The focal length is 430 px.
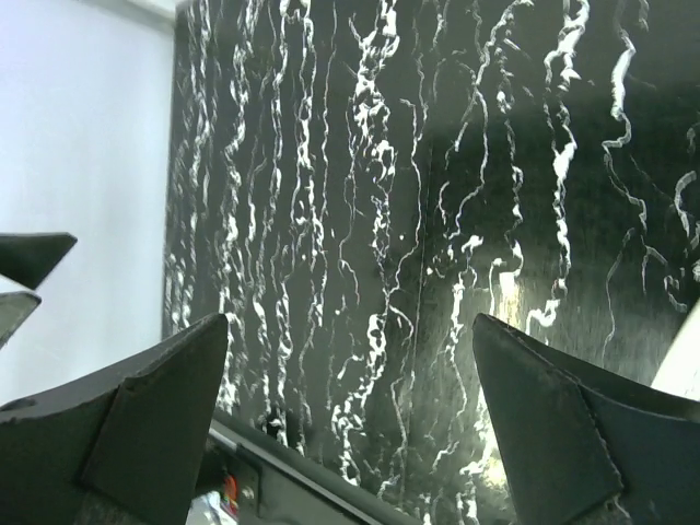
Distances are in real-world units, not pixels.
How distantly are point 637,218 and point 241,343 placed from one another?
0.530 meters

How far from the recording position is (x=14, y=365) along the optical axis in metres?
0.718

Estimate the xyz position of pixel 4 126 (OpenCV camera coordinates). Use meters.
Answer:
(-0.557, -0.224, 0.675)

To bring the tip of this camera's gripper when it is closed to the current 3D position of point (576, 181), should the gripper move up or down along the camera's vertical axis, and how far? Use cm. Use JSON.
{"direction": "up", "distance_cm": 8.8}

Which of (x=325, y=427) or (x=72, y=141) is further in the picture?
(x=72, y=141)

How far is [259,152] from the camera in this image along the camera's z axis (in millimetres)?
622

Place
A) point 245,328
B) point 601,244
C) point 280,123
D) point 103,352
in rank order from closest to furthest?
point 601,244 < point 280,123 < point 245,328 < point 103,352

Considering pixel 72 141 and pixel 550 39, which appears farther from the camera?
pixel 72 141

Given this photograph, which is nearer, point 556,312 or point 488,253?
point 556,312

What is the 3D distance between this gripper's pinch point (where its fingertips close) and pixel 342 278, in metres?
0.359

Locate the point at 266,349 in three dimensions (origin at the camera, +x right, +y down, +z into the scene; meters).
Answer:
(-0.125, 0.117, 0.607)

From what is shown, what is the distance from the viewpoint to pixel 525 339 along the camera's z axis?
0.117 meters

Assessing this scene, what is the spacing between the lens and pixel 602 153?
0.326 meters

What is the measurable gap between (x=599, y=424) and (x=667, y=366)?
203 millimetres

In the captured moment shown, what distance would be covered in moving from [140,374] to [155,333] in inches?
33.59

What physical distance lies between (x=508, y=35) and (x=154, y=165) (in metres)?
0.712

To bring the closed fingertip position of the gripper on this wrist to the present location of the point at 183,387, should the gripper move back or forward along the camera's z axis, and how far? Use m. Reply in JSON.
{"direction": "back", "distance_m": 0.040}

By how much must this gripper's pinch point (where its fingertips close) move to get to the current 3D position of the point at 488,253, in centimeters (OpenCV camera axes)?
(12.3, -3.2, 23.8)

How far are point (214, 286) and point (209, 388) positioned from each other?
601 millimetres

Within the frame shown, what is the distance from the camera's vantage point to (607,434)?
0.234 feet

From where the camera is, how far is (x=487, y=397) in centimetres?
13.6

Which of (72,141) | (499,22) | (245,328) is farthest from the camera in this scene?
(72,141)

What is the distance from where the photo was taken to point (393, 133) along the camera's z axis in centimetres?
46.0

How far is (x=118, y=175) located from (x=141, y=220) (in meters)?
0.093

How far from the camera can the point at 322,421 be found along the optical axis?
1.743 feet

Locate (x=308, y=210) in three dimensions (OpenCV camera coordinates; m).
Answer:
(-0.058, -0.072, 0.549)

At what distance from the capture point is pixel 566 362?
0.098m
